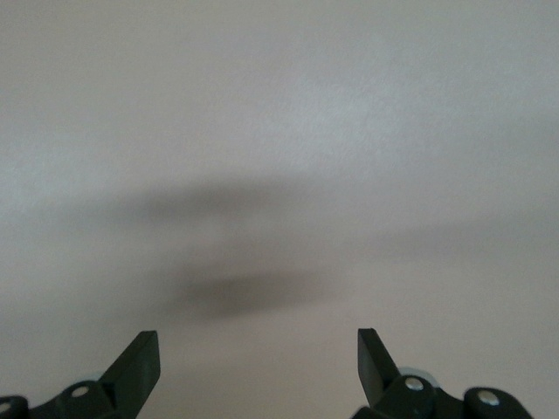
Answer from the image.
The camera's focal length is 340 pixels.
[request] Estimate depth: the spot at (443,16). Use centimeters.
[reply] 27.1
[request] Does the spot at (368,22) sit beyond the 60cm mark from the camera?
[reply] no
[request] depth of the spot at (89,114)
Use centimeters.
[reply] 28.4
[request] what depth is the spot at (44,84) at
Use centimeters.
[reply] 28.0
